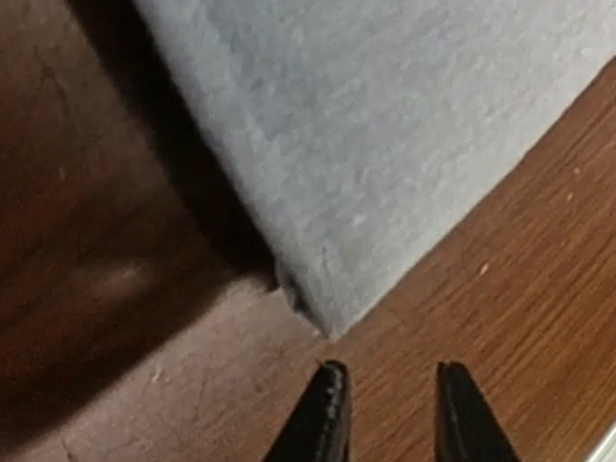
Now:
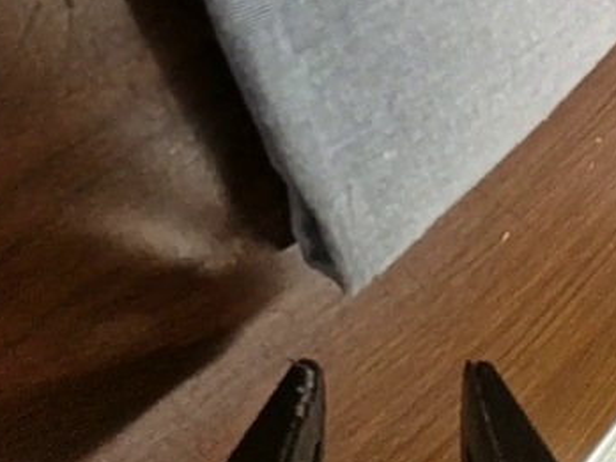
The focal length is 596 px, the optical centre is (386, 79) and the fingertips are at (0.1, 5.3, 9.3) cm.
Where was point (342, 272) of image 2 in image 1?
[321, 324]
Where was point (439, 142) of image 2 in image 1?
[406, 205]
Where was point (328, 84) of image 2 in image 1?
[299, 162]
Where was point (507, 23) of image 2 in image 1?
[468, 92]
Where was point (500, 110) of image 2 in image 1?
[464, 170]
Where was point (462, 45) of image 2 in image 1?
[424, 117]
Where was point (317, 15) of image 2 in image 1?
[286, 103]
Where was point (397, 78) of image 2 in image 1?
[363, 153]
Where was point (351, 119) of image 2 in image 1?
[322, 191]
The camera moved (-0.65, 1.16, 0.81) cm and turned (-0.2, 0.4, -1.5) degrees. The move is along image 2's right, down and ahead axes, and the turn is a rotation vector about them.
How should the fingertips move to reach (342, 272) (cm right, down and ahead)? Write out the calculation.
In image 1: (321, 324)
Lens distortion: too large to triangulate
Depth ≈ 8.9 cm
Right of the camera = (x - centre x) · depth / focal length = (342 - 386) · 8.9 / 596 = -0.7 cm
Down from the camera = (y - centre y) · depth / focal length = (272 - 79) · 8.9 / 596 = 2.9 cm
Offset = (right, down, depth) - fingertips = (-0.7, 2.9, 8.9) - (0.1, 5.3, 9.3) = (-0.8, -2.4, -0.4) cm
Between the fingers? no
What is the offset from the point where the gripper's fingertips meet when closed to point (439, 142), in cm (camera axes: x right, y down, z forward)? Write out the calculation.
In image 1: (406, 205)
Lens distortion: small
With the camera's turn undone = (406, 205) rotated by (0.2, -0.4, 1.5) degrees = (399, 203)
Disparity in y = 203 - 142 = 61 px
Pixels from centre = 203 - 79 = 124 px
Depth = (focal length · move down - pixels from centre · move ahead) / disparity = (596 · 1.16 - 124 · 0.81) / 61 = (691.36 - 100.44) / 61 = 590.92 / 61 = 9.7 cm
Right of the camera = (x - centre x) · depth / focal length = (439 - 386) · 9.7 / 596 = 0.9 cm
Down from the camera = (y - centre y) · depth / focal length = (142 - 79) · 9.7 / 596 = 1.0 cm
Offset = (right, down, depth) - fingertips = (0.9, 1.0, 9.7) - (0.1, 5.3, 9.3) = (0.8, -4.3, 0.4) cm
Between the fingers? no
